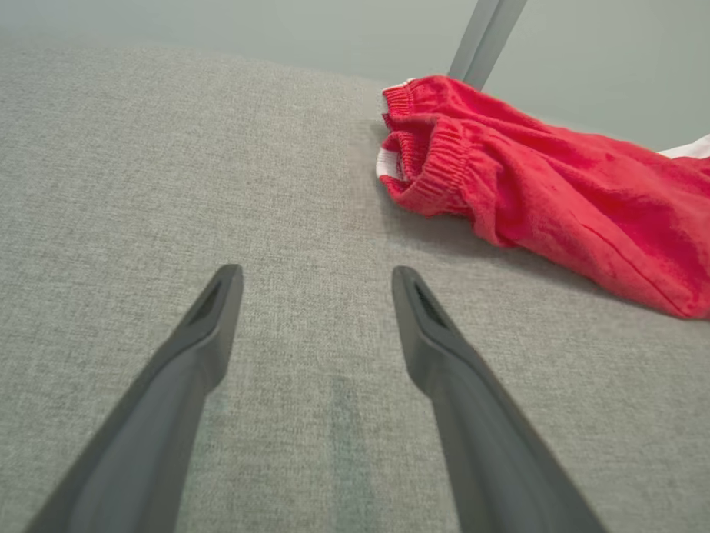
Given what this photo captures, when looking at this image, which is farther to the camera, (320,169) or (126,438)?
(320,169)

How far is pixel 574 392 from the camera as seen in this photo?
166 mm

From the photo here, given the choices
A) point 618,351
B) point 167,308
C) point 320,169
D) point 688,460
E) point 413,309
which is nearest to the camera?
point 413,309

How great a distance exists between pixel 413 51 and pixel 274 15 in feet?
0.755

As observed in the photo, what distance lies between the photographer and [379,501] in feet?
0.400

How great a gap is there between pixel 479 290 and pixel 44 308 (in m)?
0.186

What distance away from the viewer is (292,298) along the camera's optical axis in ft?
0.513

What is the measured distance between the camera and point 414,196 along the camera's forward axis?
0.192 metres

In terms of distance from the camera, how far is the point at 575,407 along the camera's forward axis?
0.162m

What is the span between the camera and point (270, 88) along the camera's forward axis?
0.277m

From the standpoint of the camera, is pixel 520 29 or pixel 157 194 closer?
pixel 157 194

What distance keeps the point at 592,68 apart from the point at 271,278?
74.6cm

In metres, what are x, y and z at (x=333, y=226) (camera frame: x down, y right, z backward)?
(-0.021, -0.011, -0.189)

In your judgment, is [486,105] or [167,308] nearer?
[167,308]

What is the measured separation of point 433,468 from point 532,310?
9.2 cm

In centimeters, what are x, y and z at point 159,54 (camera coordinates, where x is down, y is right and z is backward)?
(-17.5, -15.9, -27.9)

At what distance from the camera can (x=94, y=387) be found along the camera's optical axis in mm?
114

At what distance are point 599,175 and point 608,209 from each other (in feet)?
0.067

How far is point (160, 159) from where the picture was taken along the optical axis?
0.619 ft

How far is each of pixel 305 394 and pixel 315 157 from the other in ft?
0.477

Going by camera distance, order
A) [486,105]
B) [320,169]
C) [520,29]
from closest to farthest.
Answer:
[320,169] → [486,105] → [520,29]

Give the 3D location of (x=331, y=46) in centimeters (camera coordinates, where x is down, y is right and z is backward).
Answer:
(-36.1, -3.7, -59.7)

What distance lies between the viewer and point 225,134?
21.8 centimetres
